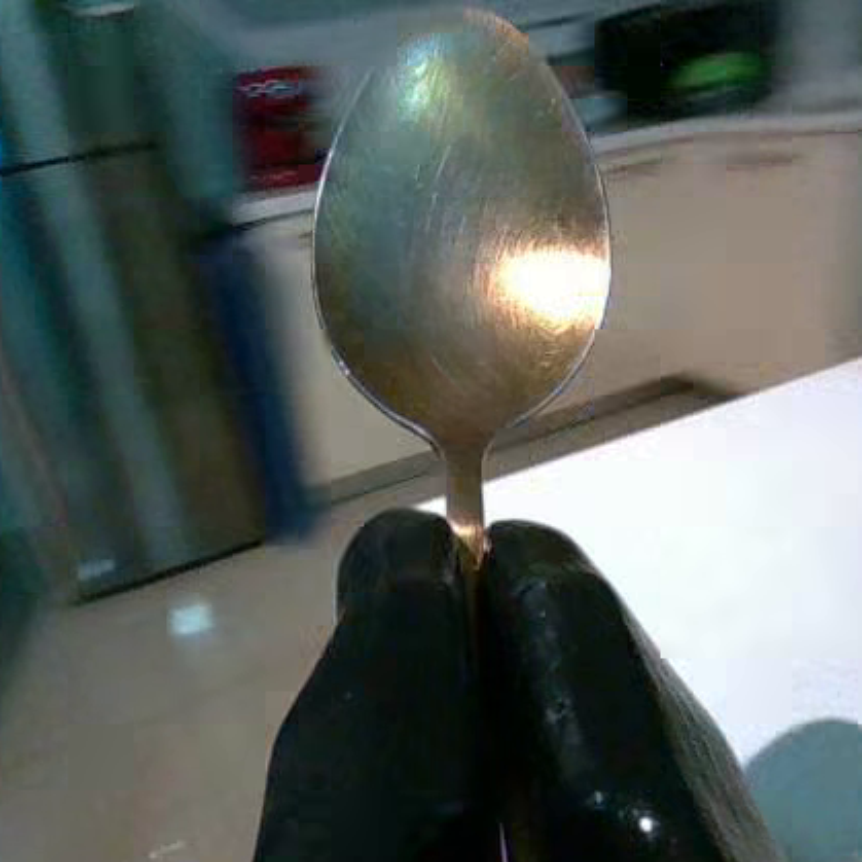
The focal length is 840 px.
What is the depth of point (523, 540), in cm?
9.5
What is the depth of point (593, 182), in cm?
11.5
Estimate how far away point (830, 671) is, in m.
0.26
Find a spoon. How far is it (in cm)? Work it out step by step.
Location: (463, 256)
Opposite edges: (318, 210), (587, 348)
Apparent size = sqrt((587 - 318)**2 + (348 - 210)**2) = 302 px
Real size ~ 4.1 cm
Distance from the camera = focal length * real size / apparent size = 840 * 4.1 / 302 = 11.4 cm
